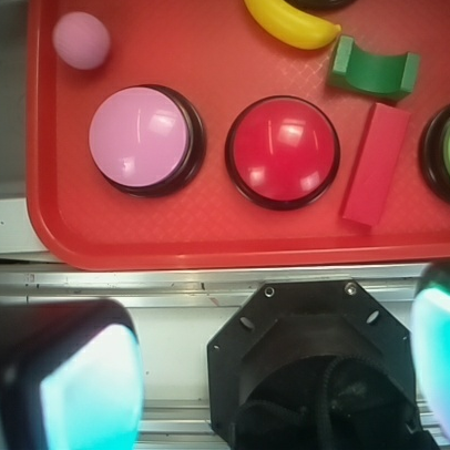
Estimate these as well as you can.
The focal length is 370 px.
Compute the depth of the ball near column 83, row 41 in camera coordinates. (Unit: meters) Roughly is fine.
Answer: 0.26
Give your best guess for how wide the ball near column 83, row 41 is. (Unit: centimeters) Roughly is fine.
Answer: 4
